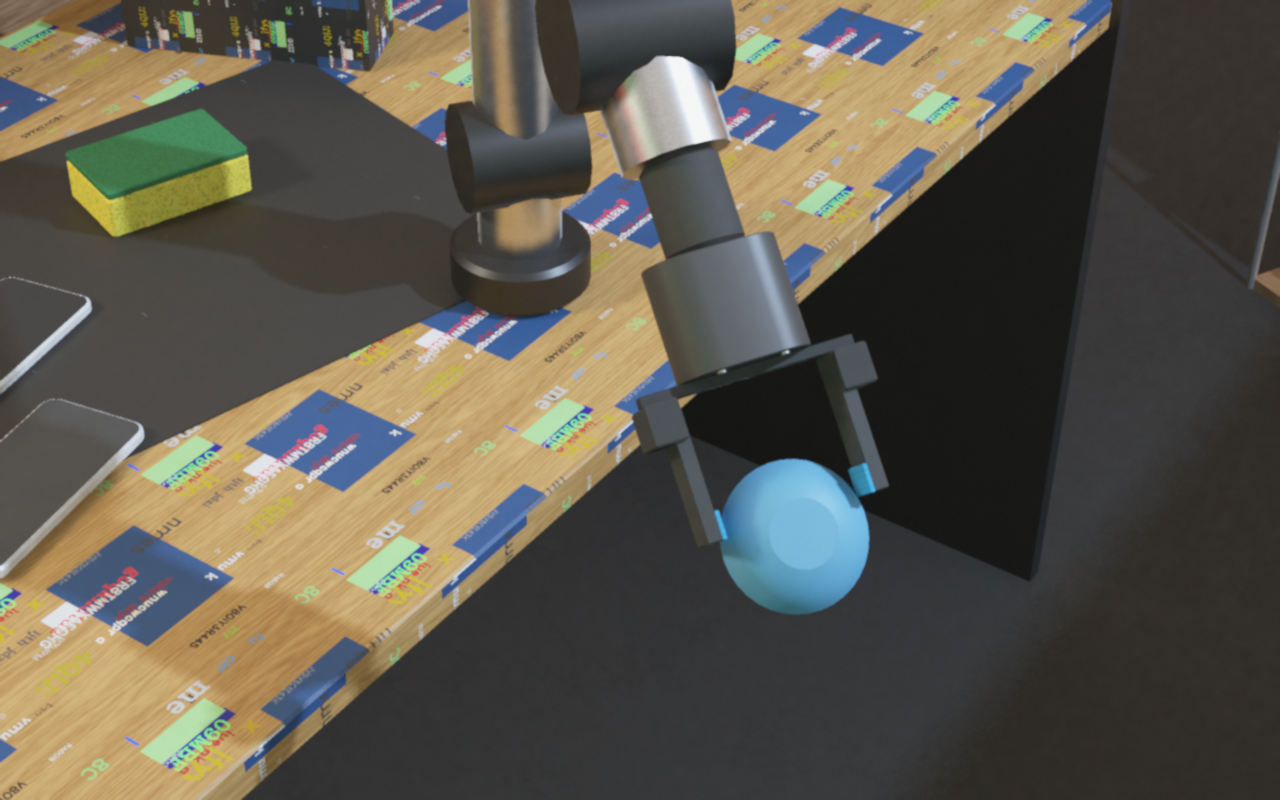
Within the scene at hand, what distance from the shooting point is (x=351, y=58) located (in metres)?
1.772

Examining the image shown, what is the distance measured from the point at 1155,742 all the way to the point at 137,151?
1141mm

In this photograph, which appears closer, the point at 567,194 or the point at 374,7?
the point at 567,194

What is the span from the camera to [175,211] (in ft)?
5.213

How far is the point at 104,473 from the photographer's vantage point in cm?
134.9

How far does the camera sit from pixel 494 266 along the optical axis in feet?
4.868

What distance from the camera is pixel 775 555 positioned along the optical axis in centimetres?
106.3

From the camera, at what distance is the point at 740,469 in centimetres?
244.4

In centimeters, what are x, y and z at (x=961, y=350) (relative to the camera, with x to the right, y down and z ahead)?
(32.6, -5.0, 219.2)

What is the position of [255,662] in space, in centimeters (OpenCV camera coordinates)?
(-21.8, 14.9, 122.6)

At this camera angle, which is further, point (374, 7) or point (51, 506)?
point (374, 7)

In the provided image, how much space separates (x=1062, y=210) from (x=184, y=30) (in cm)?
82.2

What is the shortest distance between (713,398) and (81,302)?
105.9 centimetres

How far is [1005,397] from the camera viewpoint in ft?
7.184

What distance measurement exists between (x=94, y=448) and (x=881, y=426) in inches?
44.17

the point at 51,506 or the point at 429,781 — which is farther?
the point at 429,781

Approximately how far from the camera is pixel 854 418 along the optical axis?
1079 mm
